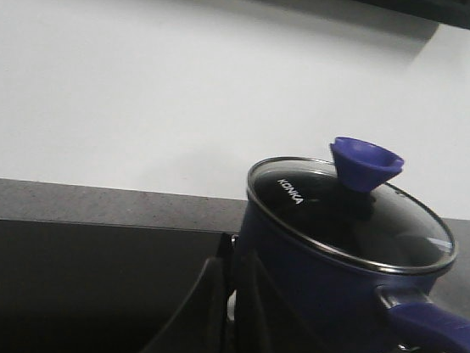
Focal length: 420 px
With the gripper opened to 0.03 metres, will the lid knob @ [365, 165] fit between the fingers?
no
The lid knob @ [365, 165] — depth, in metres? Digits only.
0.293
